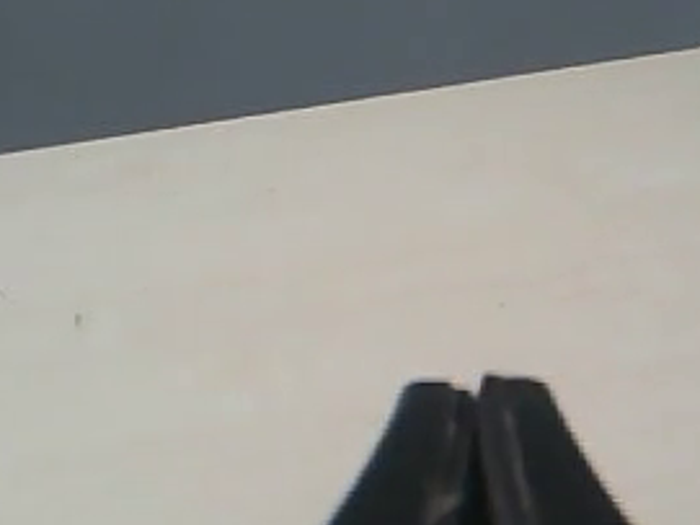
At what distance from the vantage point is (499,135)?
63.7 centimetres

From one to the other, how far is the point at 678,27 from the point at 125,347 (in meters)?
0.638

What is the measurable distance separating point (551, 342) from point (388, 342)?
0.063 metres

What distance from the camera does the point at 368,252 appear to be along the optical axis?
0.559 meters

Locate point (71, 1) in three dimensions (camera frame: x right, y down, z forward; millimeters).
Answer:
(-196, -185, 912)

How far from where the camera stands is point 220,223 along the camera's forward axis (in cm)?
59.7

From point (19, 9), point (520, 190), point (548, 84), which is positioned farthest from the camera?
point (19, 9)

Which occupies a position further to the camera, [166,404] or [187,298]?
[187,298]

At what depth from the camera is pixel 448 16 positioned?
0.965 m

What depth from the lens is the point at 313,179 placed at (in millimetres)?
622

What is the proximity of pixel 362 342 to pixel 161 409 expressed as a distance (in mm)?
78

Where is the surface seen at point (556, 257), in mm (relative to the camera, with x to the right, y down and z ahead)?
(87, -2, 534)

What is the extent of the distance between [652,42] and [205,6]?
35.9 cm

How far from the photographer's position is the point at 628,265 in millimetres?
521

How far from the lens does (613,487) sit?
0.417m

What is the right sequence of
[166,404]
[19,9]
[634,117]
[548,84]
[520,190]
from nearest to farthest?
[166,404] → [520,190] → [634,117] → [548,84] → [19,9]

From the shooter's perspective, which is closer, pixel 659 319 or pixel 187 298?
pixel 659 319

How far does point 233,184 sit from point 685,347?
0.826 feet

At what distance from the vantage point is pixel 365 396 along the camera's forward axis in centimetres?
47.1

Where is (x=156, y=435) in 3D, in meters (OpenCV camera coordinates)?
(-0.068, 0.060, 0.471)

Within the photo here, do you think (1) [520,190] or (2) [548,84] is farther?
(2) [548,84]

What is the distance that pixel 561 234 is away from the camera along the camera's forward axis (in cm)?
55.0

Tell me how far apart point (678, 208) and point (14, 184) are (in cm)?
33.0
